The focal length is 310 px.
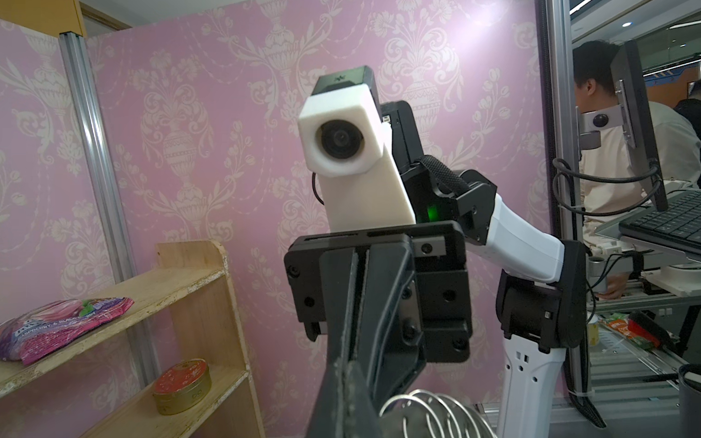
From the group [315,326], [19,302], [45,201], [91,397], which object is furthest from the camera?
[91,397]

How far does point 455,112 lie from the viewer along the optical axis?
63.8 cm

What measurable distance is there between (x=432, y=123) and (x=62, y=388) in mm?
892

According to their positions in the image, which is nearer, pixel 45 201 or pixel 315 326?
pixel 315 326

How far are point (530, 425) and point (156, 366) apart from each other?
2.750 ft

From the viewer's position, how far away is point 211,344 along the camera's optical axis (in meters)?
0.68

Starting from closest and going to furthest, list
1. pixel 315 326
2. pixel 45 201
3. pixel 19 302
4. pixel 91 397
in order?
pixel 315 326, pixel 19 302, pixel 45 201, pixel 91 397

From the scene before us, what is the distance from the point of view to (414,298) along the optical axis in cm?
15.7

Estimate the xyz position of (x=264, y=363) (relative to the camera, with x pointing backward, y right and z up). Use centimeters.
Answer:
(-78.9, -21.8, -33.7)

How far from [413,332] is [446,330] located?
0.02 m

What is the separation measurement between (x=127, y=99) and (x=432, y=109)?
0.69 m

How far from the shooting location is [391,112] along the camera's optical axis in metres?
0.23

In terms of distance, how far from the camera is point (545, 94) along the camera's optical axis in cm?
61.3

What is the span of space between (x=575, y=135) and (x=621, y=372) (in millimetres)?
571

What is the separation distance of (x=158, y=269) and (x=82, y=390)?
271 millimetres

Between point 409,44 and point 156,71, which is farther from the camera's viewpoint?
point 156,71

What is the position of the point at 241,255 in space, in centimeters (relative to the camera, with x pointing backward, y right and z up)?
(-74.0, -26.4, -8.0)

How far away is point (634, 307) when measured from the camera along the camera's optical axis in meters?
0.99

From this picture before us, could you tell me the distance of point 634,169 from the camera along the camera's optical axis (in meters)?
0.47

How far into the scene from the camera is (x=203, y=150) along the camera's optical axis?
69.9 centimetres

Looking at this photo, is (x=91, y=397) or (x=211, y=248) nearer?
(x=211, y=248)

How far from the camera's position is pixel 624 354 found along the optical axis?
82.7cm

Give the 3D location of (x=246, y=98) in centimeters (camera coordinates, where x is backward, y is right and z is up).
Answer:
(-66.8, -23.2, 25.2)
